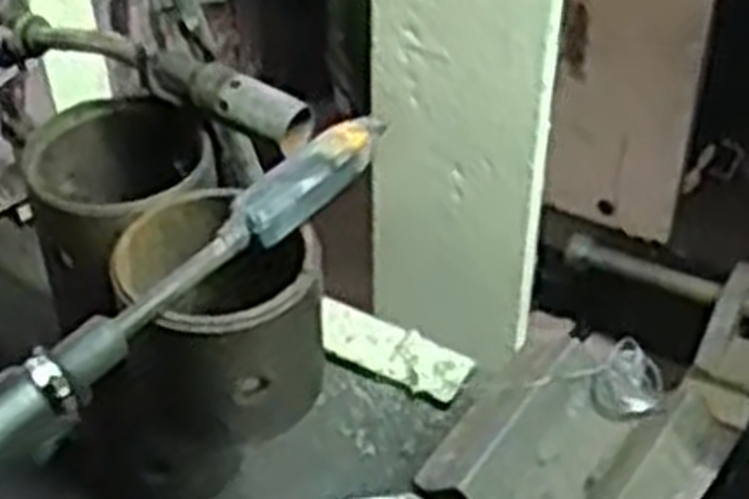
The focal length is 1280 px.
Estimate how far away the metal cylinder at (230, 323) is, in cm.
56.3
